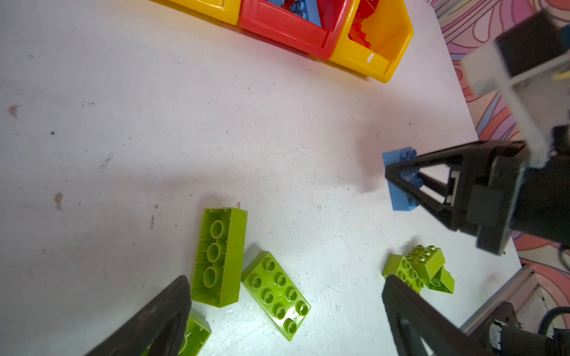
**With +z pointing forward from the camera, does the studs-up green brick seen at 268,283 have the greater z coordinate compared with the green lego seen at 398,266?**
No.

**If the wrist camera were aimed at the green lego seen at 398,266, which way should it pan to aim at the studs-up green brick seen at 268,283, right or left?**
Left.

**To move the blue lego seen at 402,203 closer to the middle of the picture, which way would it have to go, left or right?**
Left.

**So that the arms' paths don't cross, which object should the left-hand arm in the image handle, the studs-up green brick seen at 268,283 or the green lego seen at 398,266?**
The studs-up green brick.

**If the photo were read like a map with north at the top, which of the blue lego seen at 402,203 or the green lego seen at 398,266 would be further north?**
The blue lego.

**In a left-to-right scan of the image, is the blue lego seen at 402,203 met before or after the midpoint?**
After.

